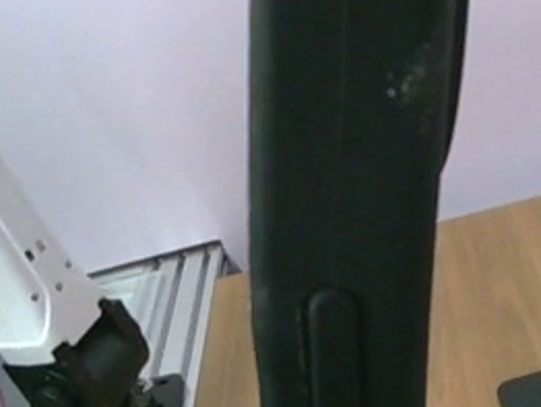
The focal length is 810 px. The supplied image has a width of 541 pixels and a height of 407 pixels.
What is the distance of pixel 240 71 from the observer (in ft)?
2.62

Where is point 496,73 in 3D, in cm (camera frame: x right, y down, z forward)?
(22.3, -12.8, 78.3)

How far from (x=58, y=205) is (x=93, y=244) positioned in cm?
5.8

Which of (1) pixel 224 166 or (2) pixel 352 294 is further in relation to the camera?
(1) pixel 224 166

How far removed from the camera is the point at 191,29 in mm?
782

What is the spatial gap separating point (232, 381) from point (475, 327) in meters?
0.21

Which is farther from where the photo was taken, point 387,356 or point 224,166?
point 224,166

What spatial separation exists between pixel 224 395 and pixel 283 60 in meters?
0.65

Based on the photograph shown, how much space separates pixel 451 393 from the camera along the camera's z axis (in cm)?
59.4

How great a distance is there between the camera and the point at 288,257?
0.188 feet

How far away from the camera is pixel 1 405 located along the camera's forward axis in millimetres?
584

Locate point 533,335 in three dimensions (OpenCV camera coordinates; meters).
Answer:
(0.207, 0.104, 0.616)

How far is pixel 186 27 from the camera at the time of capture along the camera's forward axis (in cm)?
78.1

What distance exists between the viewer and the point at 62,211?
891 millimetres

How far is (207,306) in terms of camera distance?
0.81 meters

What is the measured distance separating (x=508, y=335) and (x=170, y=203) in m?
0.40

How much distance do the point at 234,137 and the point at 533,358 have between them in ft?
1.25

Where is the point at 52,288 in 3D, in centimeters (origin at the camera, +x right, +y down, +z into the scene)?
(-13.9, 5.5, 53.5)

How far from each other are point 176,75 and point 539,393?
0.46 meters

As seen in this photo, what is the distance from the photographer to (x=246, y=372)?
2.293 ft
